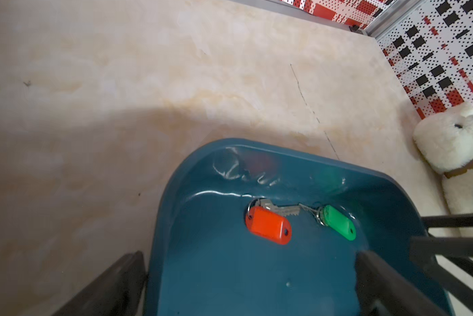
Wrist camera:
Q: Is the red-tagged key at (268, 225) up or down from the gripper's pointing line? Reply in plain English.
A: To aim directly at the red-tagged key at (268, 225), the end effector must shift, in its own frame, down.
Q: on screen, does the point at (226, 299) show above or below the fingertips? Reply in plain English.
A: In the image, the point at (226, 299) is below the fingertips.
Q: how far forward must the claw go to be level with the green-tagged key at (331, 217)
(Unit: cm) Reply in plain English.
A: In the gripper's forward direction, the gap from the tips to the green-tagged key at (331, 217) measures 11.7cm.
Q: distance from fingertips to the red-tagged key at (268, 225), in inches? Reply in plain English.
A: The red-tagged key at (268, 225) sits 4.3in from the gripper's fingertips.
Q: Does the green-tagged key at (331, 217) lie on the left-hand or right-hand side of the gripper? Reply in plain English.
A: From the hand's current position, the green-tagged key at (331, 217) is to the right.
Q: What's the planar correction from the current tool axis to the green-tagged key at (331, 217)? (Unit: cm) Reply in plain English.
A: In the tool frame, pointing the fingers straight at the green-tagged key at (331, 217) calls for a shift of 8.8cm to the right and 9.2cm down.
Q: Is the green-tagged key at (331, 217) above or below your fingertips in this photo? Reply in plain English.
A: The green-tagged key at (331, 217) appears above the fingertips in the photo.
